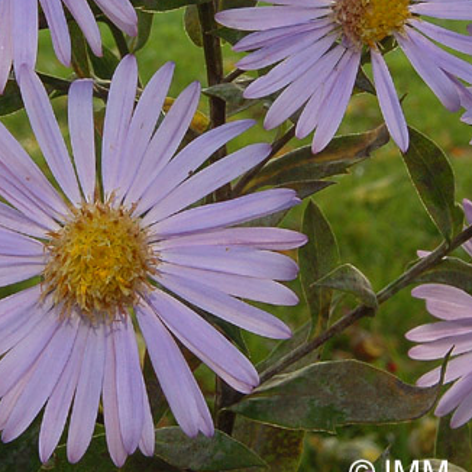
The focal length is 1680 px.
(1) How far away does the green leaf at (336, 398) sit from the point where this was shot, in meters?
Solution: 0.184 m.
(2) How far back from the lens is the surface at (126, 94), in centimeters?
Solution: 17.2 cm.
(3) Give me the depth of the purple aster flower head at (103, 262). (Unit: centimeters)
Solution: 17.3 cm.
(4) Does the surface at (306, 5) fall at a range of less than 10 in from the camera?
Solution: Yes.
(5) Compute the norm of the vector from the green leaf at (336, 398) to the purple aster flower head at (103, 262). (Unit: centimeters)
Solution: 3.2 cm.
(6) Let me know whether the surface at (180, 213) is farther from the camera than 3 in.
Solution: Yes.
